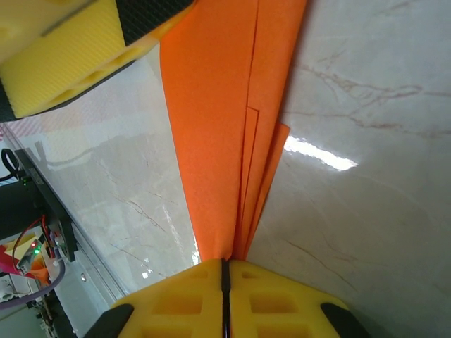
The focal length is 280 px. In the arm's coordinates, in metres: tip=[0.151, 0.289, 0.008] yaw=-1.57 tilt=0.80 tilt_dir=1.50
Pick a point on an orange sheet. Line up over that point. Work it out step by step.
Orange sheet: at (226, 56)
Going straight down, the gripper lands at: (231, 270)
Gap right in the image ≈ 0.002 m
Gap up in the image ≈ 0.068 m
Image right, in the arm's axes = (cos(yaw), sin(yaw)) = (cos(-1.57), sin(-1.57)) = (0.001, -1.000)
Image up, in the arm's axes = (-sin(yaw), cos(yaw)) = (1.000, 0.001)
Move = gap right × image right + gap up × image up = 0.002 × (0.001, -1.000) + 0.068 × (1.000, 0.001) = (0.068, -0.002) m
New position = tip + move = (0.151, 0.289) + (0.068, -0.002) = (0.219, 0.287) m
Distance to move = √(0.068² + (-0.002)²) = 0.068 m
Lined up before moving (within 0.02 m)? 0.068 ≥ 0.02, so no
